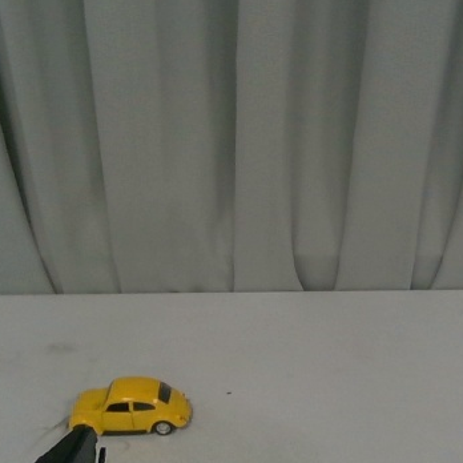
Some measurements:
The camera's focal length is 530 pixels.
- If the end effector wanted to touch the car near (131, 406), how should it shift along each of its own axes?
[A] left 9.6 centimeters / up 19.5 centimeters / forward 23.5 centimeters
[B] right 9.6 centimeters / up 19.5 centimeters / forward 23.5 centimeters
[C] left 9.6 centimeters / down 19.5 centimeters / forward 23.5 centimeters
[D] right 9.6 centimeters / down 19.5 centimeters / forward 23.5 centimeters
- [C] left 9.6 centimeters / down 19.5 centimeters / forward 23.5 centimeters
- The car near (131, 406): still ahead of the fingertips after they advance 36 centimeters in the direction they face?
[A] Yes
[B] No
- [B] No
